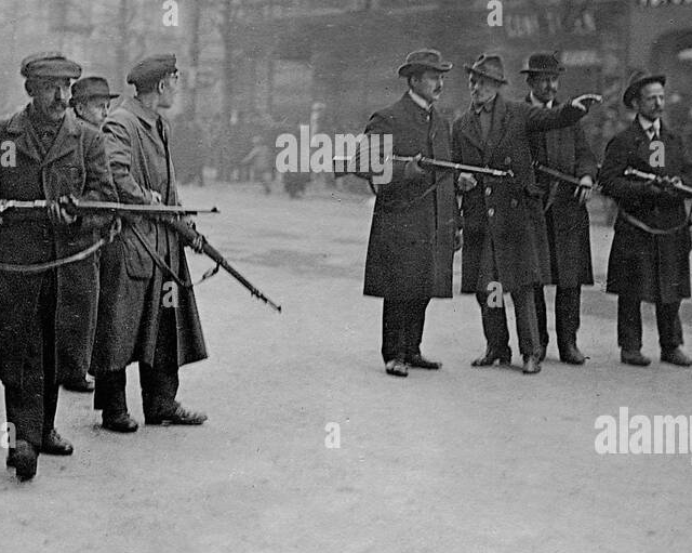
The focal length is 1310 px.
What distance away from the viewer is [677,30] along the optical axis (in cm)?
1085

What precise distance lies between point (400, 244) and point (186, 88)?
2.18 meters

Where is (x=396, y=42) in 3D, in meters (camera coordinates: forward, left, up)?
(9.07, -0.35, 1.63)

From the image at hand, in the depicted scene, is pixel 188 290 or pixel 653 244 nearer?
pixel 188 290

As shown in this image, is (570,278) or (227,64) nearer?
(570,278)

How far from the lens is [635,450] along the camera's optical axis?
5.06 metres

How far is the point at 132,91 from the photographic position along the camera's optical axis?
5.83 m

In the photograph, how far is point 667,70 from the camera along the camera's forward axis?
11.9 m

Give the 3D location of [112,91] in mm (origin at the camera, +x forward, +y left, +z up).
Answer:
(6380, 1147, 909)

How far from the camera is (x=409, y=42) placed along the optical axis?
910cm

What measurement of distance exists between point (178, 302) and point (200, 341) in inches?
7.9

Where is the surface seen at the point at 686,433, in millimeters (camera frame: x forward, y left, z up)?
(5320, -1370, -630)

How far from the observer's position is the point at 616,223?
23.1 ft

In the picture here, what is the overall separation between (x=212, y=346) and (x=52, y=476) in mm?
2524

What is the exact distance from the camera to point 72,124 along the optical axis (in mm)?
4540

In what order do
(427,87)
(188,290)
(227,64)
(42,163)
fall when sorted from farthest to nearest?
(227,64)
(427,87)
(188,290)
(42,163)

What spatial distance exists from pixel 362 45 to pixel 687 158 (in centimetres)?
283

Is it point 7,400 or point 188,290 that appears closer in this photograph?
point 7,400

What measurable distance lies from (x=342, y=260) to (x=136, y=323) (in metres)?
5.46

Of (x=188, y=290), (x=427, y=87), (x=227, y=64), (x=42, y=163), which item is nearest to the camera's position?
(x=42, y=163)

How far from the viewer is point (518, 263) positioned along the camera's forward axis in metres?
6.67

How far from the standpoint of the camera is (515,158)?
669 cm

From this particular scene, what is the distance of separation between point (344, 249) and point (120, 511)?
7.12 m
